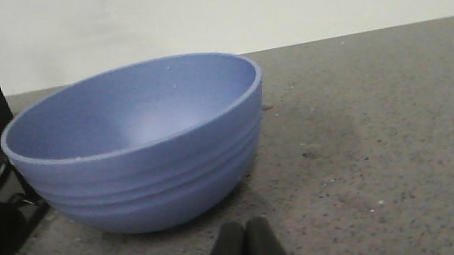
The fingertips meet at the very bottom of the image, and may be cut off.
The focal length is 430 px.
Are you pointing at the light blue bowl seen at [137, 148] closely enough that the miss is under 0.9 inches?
no
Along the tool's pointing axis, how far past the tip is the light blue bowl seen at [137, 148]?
2.9 inches
